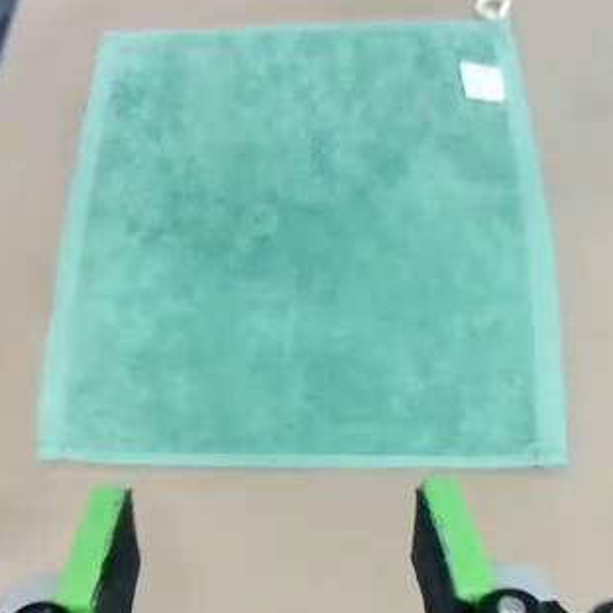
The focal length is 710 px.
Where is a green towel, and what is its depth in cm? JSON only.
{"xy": [309, 276], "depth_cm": 46.6}
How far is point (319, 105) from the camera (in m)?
0.51
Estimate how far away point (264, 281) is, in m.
0.47
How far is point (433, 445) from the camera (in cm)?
42.3
